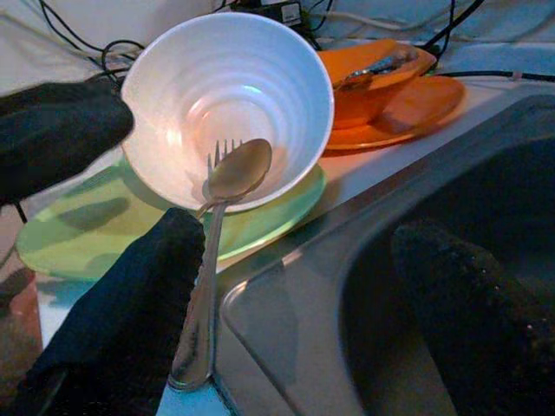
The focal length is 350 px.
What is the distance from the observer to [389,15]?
516 millimetres

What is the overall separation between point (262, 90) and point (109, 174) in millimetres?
166

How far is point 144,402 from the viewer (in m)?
0.065

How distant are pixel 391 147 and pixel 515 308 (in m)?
0.277

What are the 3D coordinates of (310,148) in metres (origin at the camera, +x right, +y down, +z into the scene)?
(0.025, -0.041, 0.251)

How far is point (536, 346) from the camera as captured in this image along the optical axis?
5.6 centimetres

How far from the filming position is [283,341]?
164mm

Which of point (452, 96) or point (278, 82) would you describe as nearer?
point (278, 82)

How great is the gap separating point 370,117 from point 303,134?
12.0 cm

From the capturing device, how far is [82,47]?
0.644 meters

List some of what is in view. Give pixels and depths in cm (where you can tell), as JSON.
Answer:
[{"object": "orange plate", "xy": [416, 105], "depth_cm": 35.6}, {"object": "orange bowl", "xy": [357, 104], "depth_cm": 31.9}, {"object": "green plate", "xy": [260, 216], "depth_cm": 23.5}, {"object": "silver fork", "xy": [201, 294]}]

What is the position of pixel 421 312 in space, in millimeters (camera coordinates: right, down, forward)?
(37, 27, 88)

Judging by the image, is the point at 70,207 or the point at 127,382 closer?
the point at 127,382

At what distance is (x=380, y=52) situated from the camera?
1.344 feet

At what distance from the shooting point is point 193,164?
0.282 m

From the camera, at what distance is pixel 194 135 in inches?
11.38
